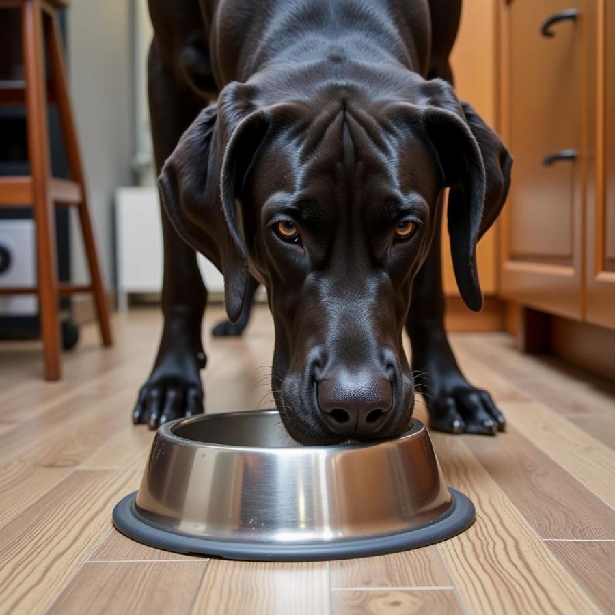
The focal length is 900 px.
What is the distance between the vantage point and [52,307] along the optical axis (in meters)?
2.77

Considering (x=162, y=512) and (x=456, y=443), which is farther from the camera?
(x=456, y=443)

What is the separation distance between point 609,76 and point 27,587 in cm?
177

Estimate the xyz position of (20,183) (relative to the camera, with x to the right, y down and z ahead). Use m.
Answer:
(-0.87, -0.38, 2.73)

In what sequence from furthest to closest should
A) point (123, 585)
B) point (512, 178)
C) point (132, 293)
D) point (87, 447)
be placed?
1. point (132, 293)
2. point (512, 178)
3. point (87, 447)
4. point (123, 585)

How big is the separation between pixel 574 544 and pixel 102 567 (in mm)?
587

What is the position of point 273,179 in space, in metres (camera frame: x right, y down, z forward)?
(-0.05, -0.20, 1.42)

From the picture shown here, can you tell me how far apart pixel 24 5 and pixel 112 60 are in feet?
9.65

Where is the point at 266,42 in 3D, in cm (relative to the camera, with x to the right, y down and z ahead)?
(-8, -52, 176)

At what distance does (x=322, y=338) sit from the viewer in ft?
4.11

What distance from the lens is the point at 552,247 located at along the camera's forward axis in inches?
109

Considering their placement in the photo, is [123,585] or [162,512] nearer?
[123,585]

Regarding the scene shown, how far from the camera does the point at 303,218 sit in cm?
134

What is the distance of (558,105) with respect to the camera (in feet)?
8.64

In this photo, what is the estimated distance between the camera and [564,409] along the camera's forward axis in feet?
6.89

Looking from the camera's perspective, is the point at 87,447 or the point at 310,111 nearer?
the point at 310,111

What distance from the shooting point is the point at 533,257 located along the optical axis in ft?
9.99

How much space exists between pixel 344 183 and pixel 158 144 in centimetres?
105

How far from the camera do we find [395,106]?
1.47m

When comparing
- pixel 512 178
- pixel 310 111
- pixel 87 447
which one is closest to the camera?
pixel 310 111

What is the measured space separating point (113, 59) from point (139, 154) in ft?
2.58

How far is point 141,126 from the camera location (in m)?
6.29

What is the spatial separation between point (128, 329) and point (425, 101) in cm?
308
